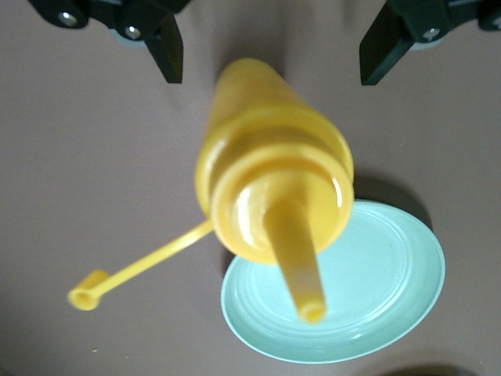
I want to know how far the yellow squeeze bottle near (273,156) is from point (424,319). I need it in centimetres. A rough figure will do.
36

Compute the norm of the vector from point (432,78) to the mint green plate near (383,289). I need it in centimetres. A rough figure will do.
20

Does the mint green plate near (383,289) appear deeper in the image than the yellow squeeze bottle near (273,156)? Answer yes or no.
Yes.

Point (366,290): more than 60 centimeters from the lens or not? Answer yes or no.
No.

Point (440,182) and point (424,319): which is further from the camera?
point (424,319)

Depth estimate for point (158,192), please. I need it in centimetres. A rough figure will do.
24

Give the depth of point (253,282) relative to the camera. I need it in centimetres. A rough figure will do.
28

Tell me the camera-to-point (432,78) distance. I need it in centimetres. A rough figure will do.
21

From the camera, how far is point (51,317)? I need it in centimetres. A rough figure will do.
31

